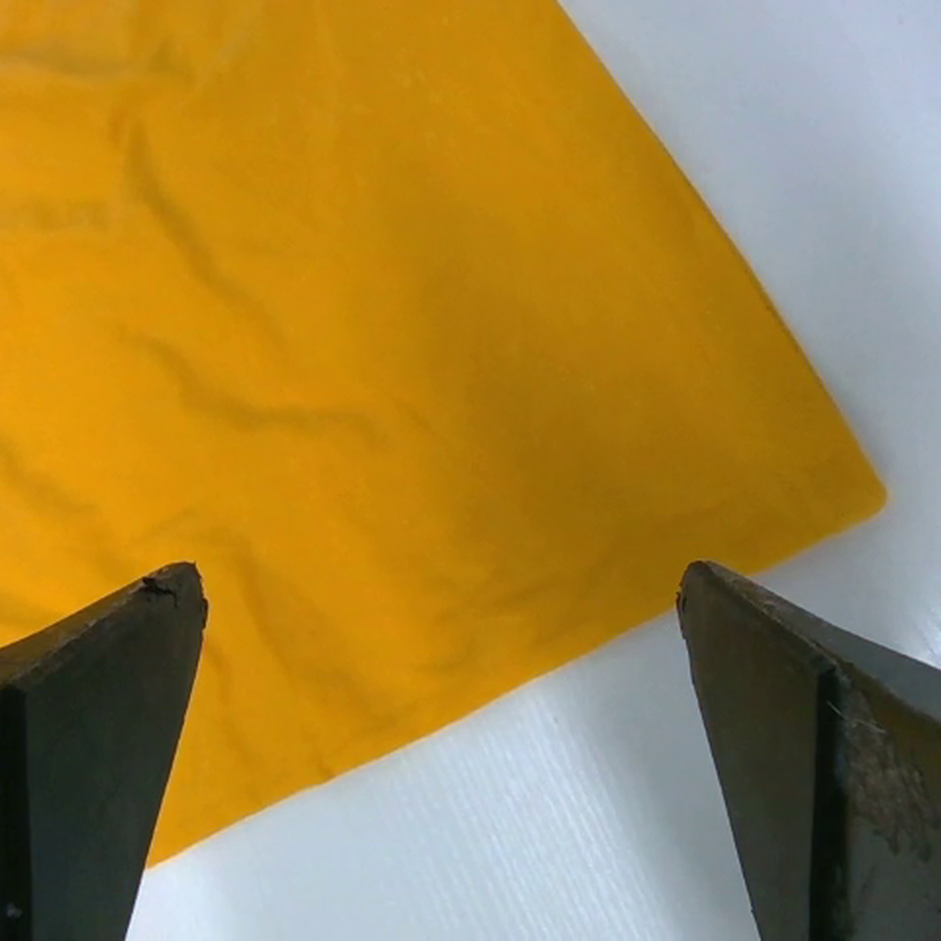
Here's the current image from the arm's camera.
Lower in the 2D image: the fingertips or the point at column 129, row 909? the point at column 129, row 909
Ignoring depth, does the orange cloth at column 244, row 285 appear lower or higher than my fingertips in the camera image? higher
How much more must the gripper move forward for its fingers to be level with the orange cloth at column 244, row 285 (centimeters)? 16.4 cm
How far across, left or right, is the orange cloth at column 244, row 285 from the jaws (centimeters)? left by 7.1 cm
